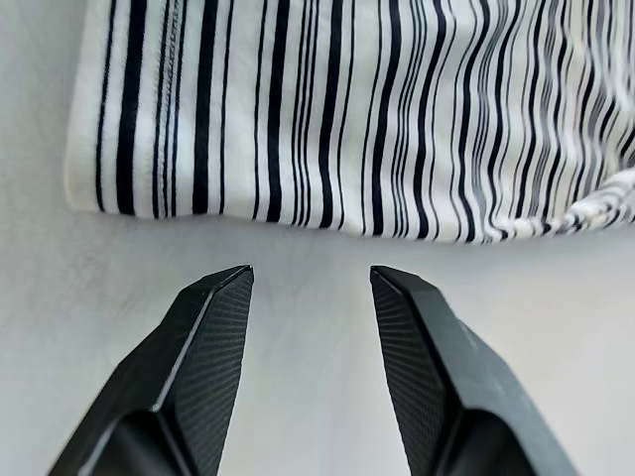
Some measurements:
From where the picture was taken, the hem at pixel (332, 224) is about 11.3 cm away.
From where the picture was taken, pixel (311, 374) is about 12.8 cm away.
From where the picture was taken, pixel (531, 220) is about 14.8 cm away.
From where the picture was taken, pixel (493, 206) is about 14.0 cm away.
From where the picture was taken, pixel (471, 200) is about 13.4 cm away.
